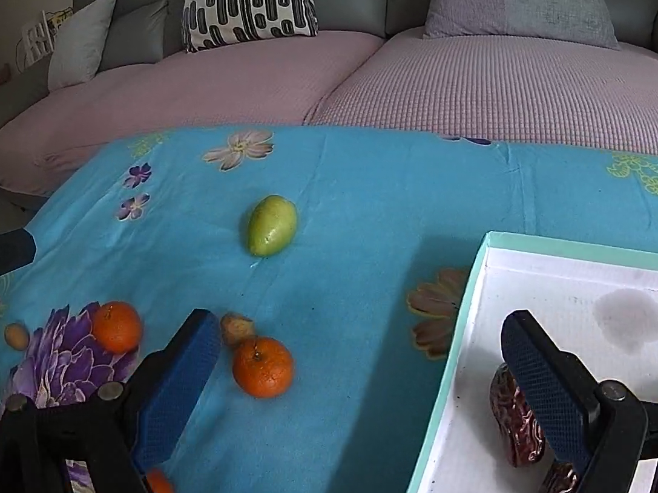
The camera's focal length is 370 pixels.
In a Cartesian frame with y pointing up over the image, would subtracting the y of the green fruit seen at <274, 217> from the y of the orange seen at <264, 367> give a positive or negative number?
Negative

Suppose a haze effect is added that grows stronger toward the top of the picture; which of the orange seen at <264, 367> or the green fruit seen at <274, 217> looks hazier?
The green fruit

To stretch a string straight from the camera to one object, which needs the shorter string, the green fruit seen at <274, 217> or the orange seen at <264, 367>?
The orange

